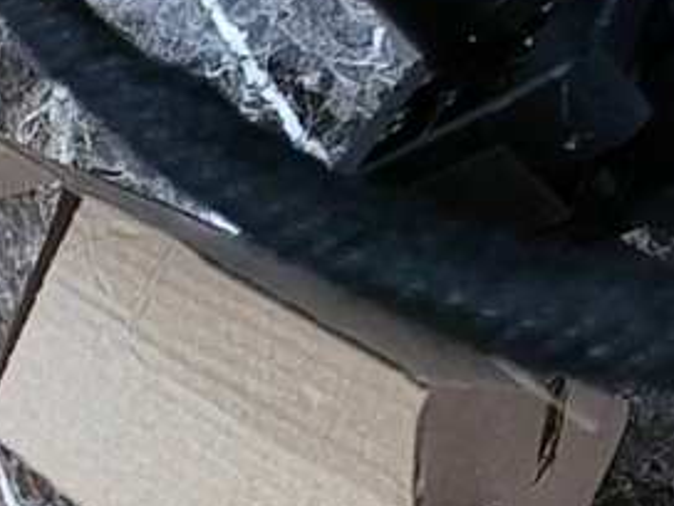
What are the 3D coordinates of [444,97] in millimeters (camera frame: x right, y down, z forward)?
(17, -25, 133)

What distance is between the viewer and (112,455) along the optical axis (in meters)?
0.16

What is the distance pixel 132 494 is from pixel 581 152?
0.343 feet

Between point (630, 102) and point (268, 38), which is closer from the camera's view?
point (630, 102)

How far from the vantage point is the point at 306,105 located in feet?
0.92

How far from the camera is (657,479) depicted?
0.21 meters

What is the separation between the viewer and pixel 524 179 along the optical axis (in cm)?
11.5

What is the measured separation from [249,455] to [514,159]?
0.07 metres

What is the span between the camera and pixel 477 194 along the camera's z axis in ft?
0.40

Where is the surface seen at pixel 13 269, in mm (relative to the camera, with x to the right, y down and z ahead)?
(-126, 9, 318)

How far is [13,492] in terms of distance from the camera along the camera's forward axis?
29.7 centimetres

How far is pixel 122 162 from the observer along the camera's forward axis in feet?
1.00

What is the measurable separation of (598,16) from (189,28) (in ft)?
0.74

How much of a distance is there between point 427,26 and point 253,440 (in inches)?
2.99

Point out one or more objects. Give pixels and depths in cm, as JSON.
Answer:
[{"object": "paper box", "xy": [214, 395], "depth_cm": 15.1}]

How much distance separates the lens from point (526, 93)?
0.10m
